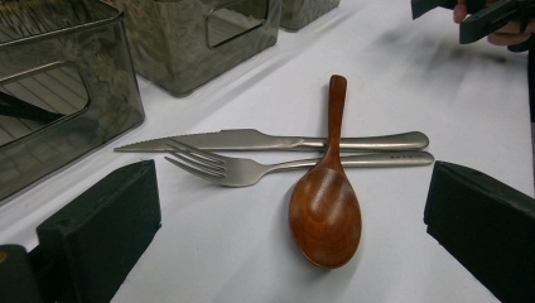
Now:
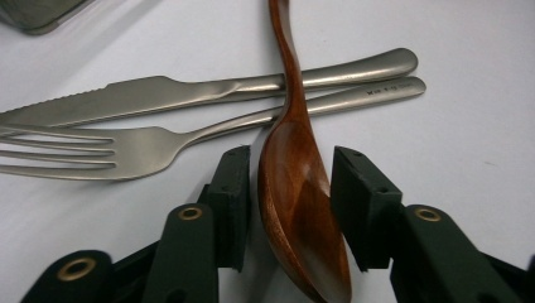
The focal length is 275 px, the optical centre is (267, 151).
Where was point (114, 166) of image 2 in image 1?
[224, 176]
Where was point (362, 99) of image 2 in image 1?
[386, 160]
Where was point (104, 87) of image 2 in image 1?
[218, 131]
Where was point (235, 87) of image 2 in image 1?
[300, 142]
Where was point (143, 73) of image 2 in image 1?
[241, 126]
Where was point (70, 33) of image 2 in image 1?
[198, 98]
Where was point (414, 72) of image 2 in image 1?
[426, 148]
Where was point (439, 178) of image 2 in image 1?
hidden
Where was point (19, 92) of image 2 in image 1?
[169, 128]
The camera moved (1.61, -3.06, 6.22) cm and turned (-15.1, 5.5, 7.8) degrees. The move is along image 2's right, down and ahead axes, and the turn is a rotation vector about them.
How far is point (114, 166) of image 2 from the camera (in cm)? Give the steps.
Match in image 1: (224, 176)
Lens distortion: small
Corrected for the turn = (224, 176) rotated by (15.1, -5.5, -7.8) degrees = (195, 111)
Disparity in x = 195 - 114 = 81 px
Pixels from centre = 195 - 267 = -72 px
Depth = (focal length × move right - pixels from centre × move ahead) / disparity = (275 × 1.61 - (-72) × 6.22) / 81 = (442.75 - (-447.84)) / 81 = 890.59 / 81 = 11.0 cm
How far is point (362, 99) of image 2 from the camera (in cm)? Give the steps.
Match in image 1: (386, 160)
Lens distortion: small
Corrected for the turn = (386, 160) rotated by (15.1, -5.5, -7.8) degrees = (354, 73)
Disparity in y = 73 - 99 = -26 px
Pixels from centre = 73 - 151 = -78 px
Depth = (focal length × move down - pixels from centre × move ahead) / disparity = (275 × (-3.06) - (-78) × 6.22) / (-26) = (-841.5 - (-485.16)) / (-26) = -356.34 / (-26) = 13.7 cm
